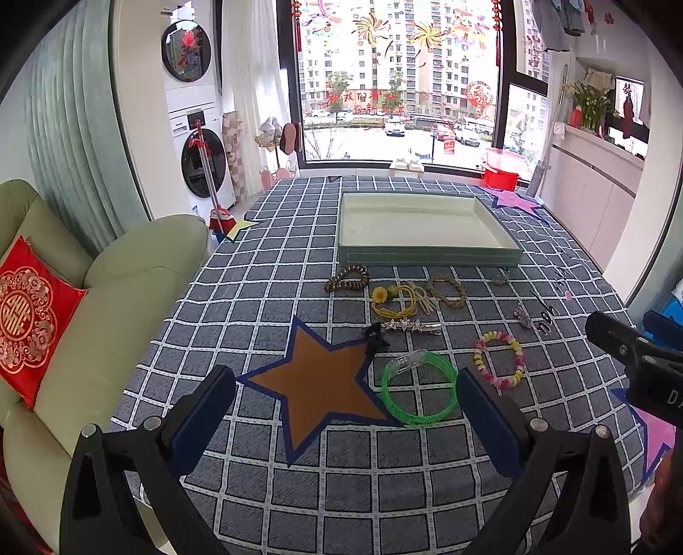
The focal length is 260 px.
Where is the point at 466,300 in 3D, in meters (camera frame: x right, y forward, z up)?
(0.156, 0.310, -0.011)

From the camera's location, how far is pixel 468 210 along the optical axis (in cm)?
49.8

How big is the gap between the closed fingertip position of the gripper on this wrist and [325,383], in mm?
121

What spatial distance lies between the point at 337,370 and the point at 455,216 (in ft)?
1.297

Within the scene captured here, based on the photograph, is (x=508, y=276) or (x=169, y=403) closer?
(x=169, y=403)

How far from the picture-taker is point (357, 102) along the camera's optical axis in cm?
174.3

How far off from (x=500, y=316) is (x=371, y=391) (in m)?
0.191

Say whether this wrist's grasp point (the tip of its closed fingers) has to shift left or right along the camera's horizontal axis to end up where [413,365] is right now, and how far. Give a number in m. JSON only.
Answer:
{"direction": "right", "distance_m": 0.068}

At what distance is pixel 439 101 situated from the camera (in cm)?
162.8

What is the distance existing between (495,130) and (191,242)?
2.340 meters

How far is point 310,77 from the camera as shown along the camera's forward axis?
5.290ft

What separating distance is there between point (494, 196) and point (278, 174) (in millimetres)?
1658

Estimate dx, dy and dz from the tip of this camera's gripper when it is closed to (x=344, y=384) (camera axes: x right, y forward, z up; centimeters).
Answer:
(0.0, 10.6, -5.2)

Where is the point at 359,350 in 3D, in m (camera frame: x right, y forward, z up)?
(0.016, 0.265, -0.060)

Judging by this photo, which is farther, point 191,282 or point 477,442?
point 191,282

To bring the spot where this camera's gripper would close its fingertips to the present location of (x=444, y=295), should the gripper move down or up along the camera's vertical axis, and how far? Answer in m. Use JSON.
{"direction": "up", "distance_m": 0.031}

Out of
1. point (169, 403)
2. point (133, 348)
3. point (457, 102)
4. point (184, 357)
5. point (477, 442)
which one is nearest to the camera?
point (477, 442)

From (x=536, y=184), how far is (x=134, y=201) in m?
2.652

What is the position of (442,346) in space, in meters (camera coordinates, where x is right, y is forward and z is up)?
(0.105, 0.262, -0.058)

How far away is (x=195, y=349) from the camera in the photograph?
0.269 metres

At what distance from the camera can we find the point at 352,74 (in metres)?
1.576

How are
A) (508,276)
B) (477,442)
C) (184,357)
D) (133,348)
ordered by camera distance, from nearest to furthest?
1. (477,442)
2. (184,357)
3. (508,276)
4. (133,348)

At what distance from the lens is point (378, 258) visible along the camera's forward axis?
35.8cm

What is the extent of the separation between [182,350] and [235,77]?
223.1 cm

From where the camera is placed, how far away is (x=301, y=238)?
43.6 cm

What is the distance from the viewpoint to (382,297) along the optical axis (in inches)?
12.27

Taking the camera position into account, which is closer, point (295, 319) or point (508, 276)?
point (295, 319)
